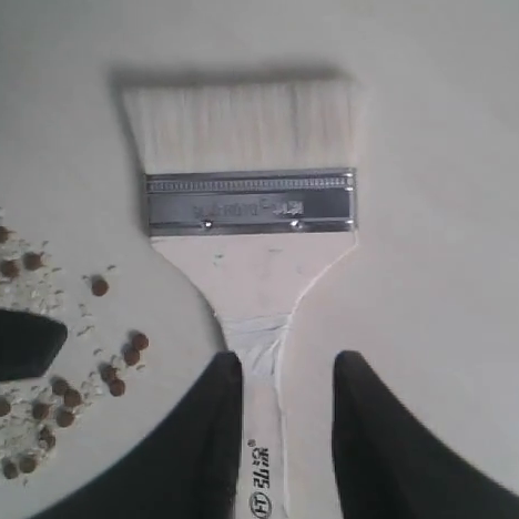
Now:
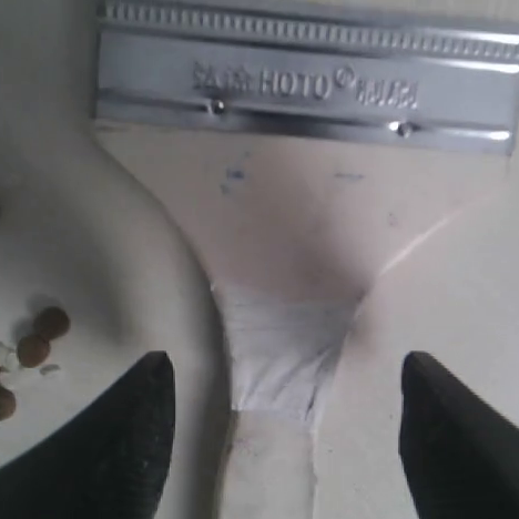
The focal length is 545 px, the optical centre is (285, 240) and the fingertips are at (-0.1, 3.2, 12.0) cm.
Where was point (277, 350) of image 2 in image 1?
[251, 344]
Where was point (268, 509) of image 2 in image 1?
[259, 431]
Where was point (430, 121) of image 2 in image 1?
[311, 219]
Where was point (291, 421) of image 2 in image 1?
[263, 381]
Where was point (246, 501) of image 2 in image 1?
[245, 428]
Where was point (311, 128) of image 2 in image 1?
[253, 229]
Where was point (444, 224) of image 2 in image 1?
[327, 270]
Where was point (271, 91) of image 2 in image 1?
[230, 214]
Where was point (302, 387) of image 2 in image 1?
[266, 362]
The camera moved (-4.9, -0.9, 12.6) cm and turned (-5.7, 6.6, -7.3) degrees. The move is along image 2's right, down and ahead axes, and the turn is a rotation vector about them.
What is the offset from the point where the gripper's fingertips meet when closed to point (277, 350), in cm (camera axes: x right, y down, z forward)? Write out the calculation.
In image 1: (251, 344)
Lens distortion: small
With the camera's turn undone = (251, 344) rotated by (5.7, -6.6, 7.3) degrees = (179, 281)
Parallax in x = 179 − 277 = -98 px
Pixels from centre = 179 − 285 = -106 px
Depth = (focal length × move right − pixels from centre × move ahead) ÷ parallax = (545 × (-4.9) − (-106) × 12.6) ÷ (-98) = (-2670.5 − (-1335.6)) ÷ (-98) = -1334.9 ÷ (-98) = 13.6 cm
Right of the camera = (x − centre x) × depth ÷ focal length = (277 − 285) × 13.6 ÷ 545 = -0.2 cm
Down from the camera = (y − centre y) × depth ÷ focal length = (350 − 240) × 13.6 ÷ 545 = 2.7 cm
Offset = (right, down, depth) − fingertips = (-0.2, 2.7, 13.6) − (-0.1, 3.2, 12.0) = (-0.1, -0.5, 1.6) cm
Between the fingers? no
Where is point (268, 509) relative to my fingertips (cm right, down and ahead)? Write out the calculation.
In image 1: (259, 431)
Lens distortion: small
With the camera's turn undone = (259, 431) rotated by (5.7, -6.6, 7.3) degrees = (177, 366)
Parallax in y = 366 − 509 = -143 px
Pixels from centre = 366 − 240 = 126 px
Depth = (focal length × move down − pixels from centre × move ahead) ÷ parallax = (545 × (-0.9) − 126 × 12.6) ÷ (-143) = (-490.5 − 1587.6) ÷ (-143) = -2078.1 ÷ (-143) = 14.5 cm
Right of the camera = (x − centre x) × depth ÷ focal length = (268 − 285) × 14.5 ÷ 545 = -0.5 cm
Down from the camera = (y − centre y) × depth ÷ focal length = (509 − 240) × 14.5 ÷ 545 = 7.2 cm
Offset = (right, down, depth) − fingertips = (-0.5, 7.2, 14.5) − (-0.1, 3.2, 12.0) = (-0.4, 4.0, 2.5) cm
Between the fingers? no
